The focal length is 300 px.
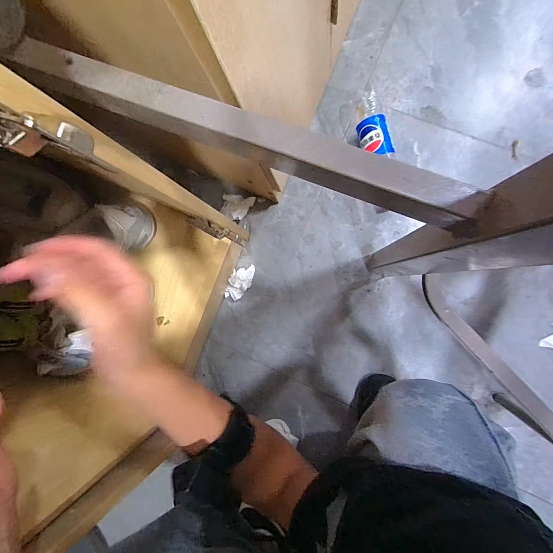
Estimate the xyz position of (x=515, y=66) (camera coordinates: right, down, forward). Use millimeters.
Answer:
(458, -400, 578)

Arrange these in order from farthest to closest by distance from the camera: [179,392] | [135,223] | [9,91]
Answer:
[135,223], [179,392], [9,91]

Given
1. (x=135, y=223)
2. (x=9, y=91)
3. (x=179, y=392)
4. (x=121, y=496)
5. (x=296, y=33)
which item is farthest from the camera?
(x=135, y=223)

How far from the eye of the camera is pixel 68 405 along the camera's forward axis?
520 mm

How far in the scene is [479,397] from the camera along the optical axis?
58.1cm

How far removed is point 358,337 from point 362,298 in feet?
0.267

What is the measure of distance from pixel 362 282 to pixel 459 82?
0.442 m

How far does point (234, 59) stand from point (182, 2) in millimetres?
66

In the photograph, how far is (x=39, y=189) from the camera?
477 mm

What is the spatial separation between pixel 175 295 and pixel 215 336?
14.3cm

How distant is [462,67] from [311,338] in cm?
62.5

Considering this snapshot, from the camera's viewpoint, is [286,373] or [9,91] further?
[286,373]

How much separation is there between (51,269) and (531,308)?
0.756 m

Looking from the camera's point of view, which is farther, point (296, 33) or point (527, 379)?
point (527, 379)

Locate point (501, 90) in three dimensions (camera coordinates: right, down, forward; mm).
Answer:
(435, -356, 581)

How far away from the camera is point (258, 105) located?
0.327 meters

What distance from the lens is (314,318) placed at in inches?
25.05

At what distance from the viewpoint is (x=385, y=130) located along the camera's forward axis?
57.4 centimetres

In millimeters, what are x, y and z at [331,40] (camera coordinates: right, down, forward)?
(90, -382, 496)

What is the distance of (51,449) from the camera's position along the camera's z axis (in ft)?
1.407

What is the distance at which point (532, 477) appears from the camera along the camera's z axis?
55.4 cm

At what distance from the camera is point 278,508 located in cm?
30.6

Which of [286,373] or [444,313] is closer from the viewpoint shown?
[444,313]
